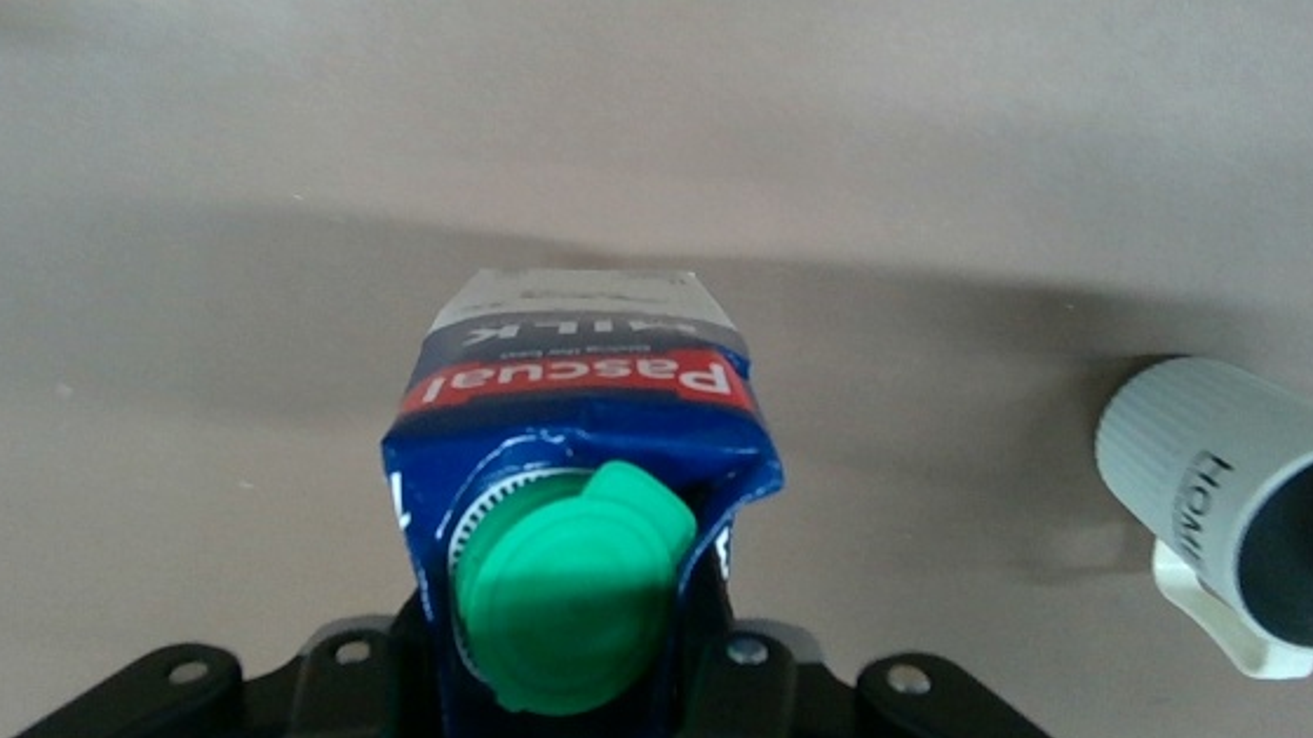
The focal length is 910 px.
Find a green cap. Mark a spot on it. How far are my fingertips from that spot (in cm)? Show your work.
Where the fingertips would meet: pixel (579, 615), depth ~ 16.4 cm
Green cap: pixel (564, 579), depth ~ 12.0 cm
Forward = object depth - fingertip depth = 12.0 - 16.4 = -4.4 cm
Right of the fingertips ~ 0.1 cm
Down from the fingertips ~ -2.2 cm
Distance = sqrt(forward**2 + right**2 + down**2) = sqrt((-4.4)**2 + 0.1**2 + (-2.2)**2) = 4.9 cm
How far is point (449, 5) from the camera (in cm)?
34.9
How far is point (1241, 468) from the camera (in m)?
0.32
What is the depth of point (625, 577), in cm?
12.1
